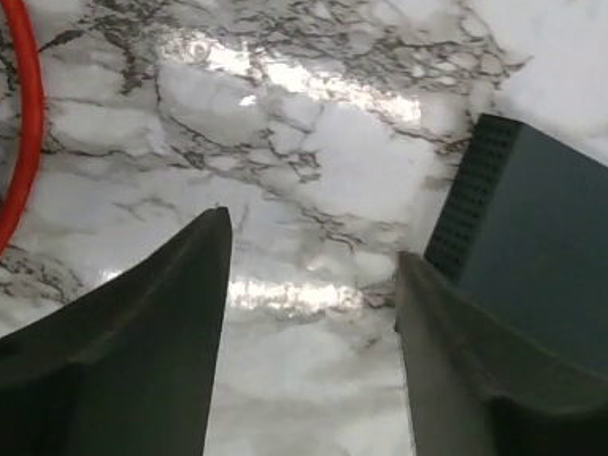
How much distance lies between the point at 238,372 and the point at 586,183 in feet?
0.534

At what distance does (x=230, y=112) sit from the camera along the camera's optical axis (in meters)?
0.207

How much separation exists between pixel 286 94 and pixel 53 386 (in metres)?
0.164

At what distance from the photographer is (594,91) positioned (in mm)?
280

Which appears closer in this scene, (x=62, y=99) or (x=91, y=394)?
(x=91, y=394)

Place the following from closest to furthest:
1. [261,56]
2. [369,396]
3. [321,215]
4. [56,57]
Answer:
1. [56,57]
2. [261,56]
3. [321,215]
4. [369,396]

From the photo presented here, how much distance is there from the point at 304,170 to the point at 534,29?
0.391 ft

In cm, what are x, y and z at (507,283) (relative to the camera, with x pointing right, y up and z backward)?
(8.3, -2.3, -25.3)

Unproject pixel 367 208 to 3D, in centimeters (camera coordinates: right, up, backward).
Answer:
(2.5, 0.8, -24.3)

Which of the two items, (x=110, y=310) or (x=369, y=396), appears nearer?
(x=110, y=310)

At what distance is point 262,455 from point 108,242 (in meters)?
0.112

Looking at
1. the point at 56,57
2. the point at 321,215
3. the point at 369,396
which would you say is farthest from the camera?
the point at 369,396

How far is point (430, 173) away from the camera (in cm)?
25.1

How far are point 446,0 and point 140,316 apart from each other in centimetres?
18.9

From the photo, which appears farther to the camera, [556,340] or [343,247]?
[556,340]

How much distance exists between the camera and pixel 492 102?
255mm

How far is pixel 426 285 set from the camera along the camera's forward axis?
121mm

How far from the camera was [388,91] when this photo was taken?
231 millimetres

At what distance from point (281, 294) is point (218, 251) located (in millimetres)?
101

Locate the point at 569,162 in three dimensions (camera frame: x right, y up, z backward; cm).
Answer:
(10.9, 2.7, -24.9)

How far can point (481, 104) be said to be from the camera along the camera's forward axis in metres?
0.252

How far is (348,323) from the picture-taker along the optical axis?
256mm

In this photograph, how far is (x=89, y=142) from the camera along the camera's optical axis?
0.624ft
